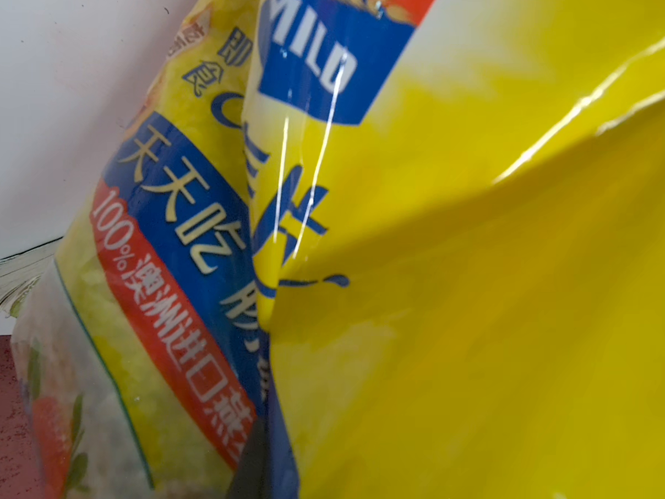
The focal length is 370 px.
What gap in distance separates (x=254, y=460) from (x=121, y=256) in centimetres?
6.5

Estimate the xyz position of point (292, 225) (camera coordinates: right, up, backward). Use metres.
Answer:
(-0.010, 0.006, -0.090)

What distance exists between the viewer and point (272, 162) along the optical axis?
0.283 feet

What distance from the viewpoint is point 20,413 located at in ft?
1.574

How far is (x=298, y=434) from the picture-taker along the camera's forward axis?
0.074 m

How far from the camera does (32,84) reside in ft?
0.749

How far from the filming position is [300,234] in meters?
0.091

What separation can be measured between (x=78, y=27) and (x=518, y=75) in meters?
0.268

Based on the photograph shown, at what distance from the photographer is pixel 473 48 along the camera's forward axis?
0.258ft

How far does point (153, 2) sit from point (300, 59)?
0.228m

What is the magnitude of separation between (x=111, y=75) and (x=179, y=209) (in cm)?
22.7

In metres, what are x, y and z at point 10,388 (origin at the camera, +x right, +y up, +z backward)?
(-0.461, -0.185, -0.485)

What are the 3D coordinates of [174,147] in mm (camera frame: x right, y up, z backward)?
(-50, 30, -110)

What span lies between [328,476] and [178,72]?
125mm

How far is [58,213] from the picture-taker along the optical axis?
331mm

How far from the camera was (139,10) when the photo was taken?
0.231 m

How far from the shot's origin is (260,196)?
9.0 centimetres
